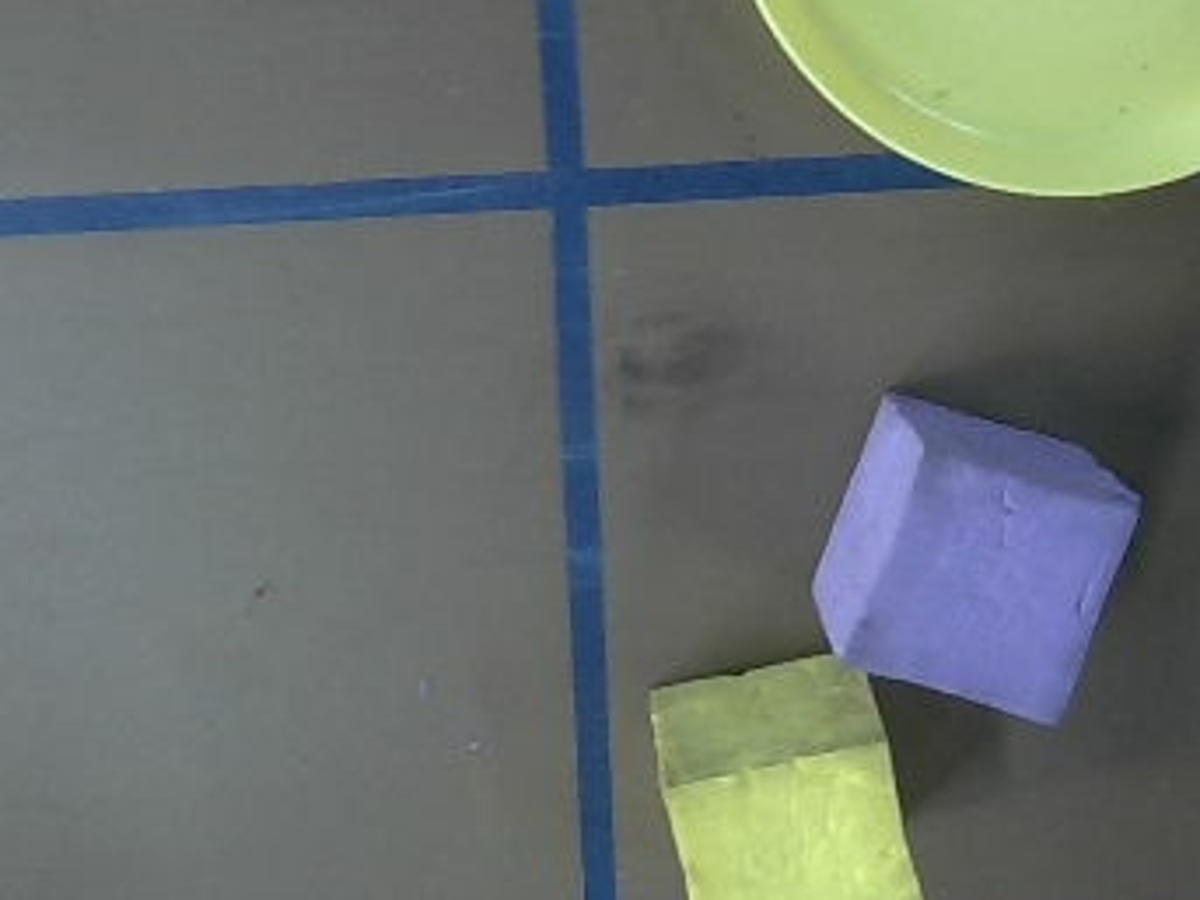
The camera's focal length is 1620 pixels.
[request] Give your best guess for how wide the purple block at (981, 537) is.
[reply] The width across the purple block at (981, 537) works out to 7.4 centimetres.
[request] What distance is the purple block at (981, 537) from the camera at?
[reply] Along the camera's viewing axis, the purple block at (981, 537) is 39.6 centimetres out.
